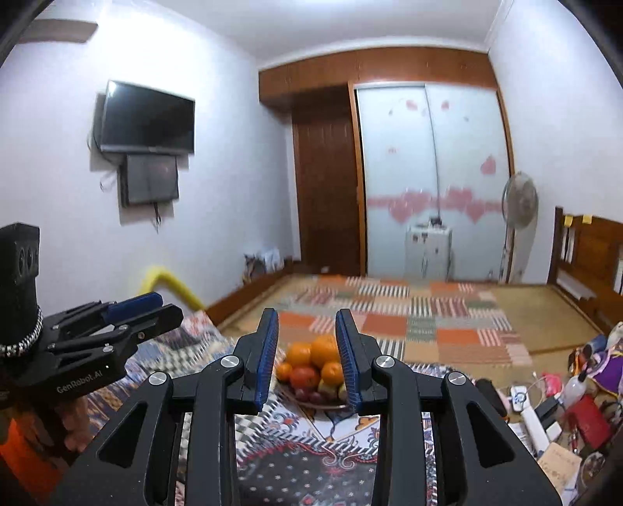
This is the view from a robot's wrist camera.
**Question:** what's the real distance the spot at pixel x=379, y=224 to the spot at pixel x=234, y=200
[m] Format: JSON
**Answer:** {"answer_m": 1.34}

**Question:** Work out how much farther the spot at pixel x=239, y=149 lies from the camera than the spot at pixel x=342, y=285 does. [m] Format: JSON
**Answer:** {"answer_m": 0.62}

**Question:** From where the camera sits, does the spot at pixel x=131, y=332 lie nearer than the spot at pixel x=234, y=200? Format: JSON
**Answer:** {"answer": true}

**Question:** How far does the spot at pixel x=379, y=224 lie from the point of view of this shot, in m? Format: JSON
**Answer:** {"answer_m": 2.17}

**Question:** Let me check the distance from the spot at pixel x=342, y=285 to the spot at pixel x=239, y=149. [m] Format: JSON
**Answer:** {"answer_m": 1.57}

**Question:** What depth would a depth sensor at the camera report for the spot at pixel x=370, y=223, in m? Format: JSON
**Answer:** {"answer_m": 2.21}

